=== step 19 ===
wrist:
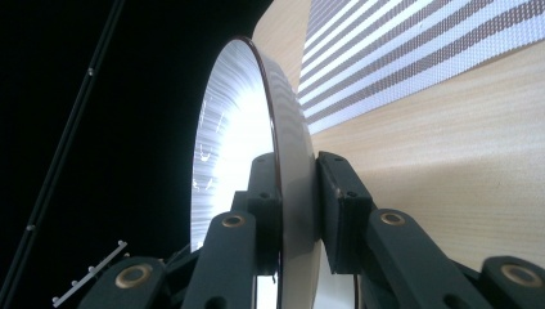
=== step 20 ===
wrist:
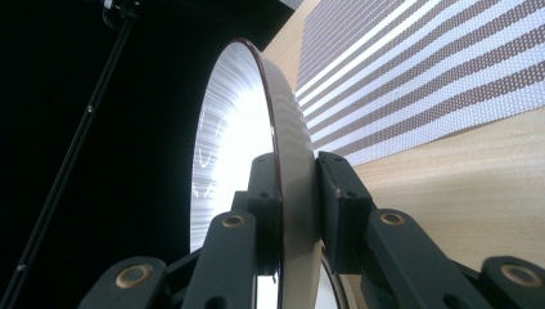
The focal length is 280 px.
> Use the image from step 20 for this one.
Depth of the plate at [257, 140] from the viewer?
20.8 cm
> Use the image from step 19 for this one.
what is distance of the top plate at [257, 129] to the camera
20.5 cm
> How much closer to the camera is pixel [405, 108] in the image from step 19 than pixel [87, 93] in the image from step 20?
103.0 cm
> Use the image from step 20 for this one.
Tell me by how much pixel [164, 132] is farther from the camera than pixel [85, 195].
18.8 cm
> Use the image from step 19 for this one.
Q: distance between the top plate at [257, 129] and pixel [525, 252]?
16.1 cm
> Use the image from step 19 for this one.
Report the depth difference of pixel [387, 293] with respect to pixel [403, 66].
-15.5 cm
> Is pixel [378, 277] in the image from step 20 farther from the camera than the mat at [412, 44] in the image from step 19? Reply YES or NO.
NO
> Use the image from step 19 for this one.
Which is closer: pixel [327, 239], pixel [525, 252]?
Pixel [327, 239]
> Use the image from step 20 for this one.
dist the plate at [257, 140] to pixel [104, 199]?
128.7 cm
